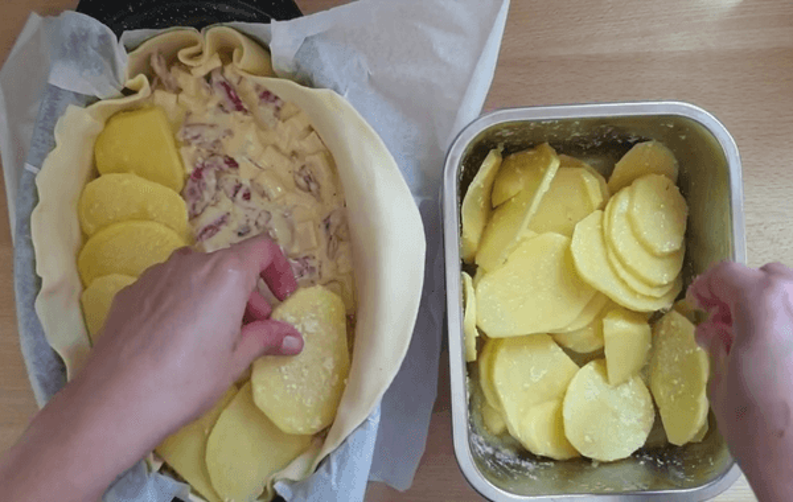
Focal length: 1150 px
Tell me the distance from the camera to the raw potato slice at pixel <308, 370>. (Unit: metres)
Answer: 0.726
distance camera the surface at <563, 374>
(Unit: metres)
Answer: 0.789
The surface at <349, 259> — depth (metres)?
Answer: 0.760
